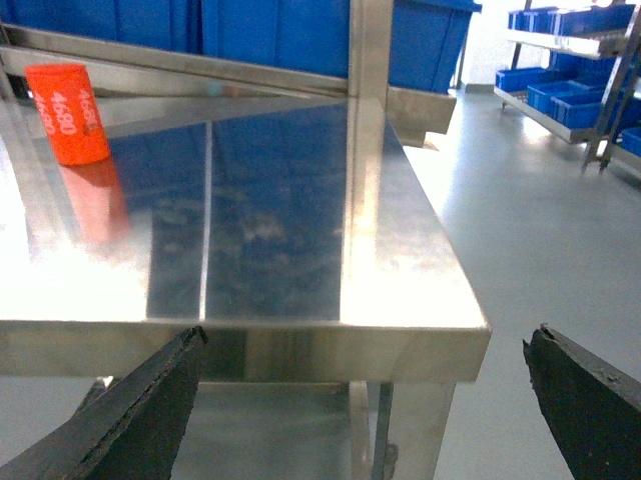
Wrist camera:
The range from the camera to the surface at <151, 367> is 83 millimeters.
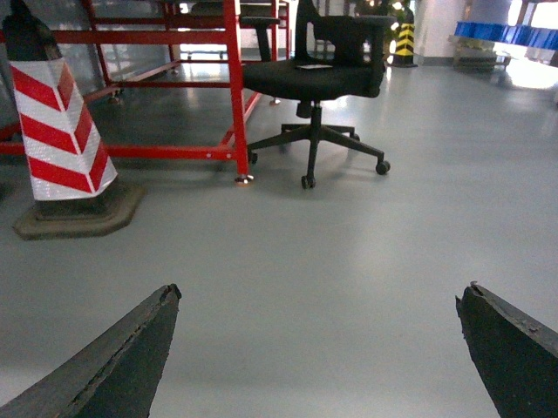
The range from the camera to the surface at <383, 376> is 717 millimeters.
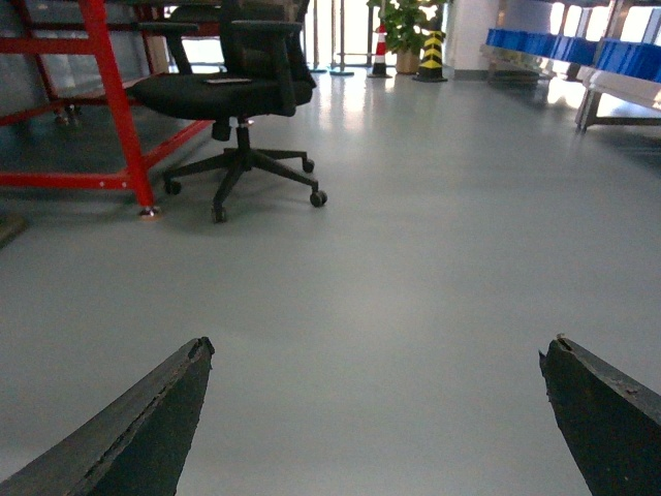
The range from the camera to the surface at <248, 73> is 1616 millimeters.
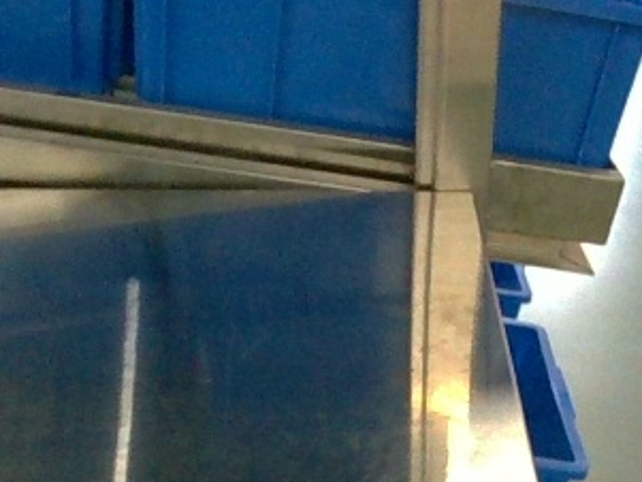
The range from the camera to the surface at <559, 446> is 1057 millimeters.
